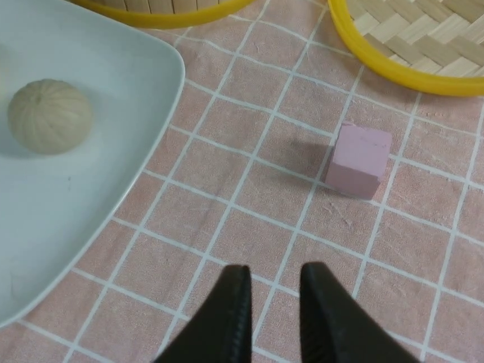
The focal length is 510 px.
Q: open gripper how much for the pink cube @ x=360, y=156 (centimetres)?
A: 3.4 cm
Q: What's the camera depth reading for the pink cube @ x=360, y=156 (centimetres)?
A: 32.3 cm
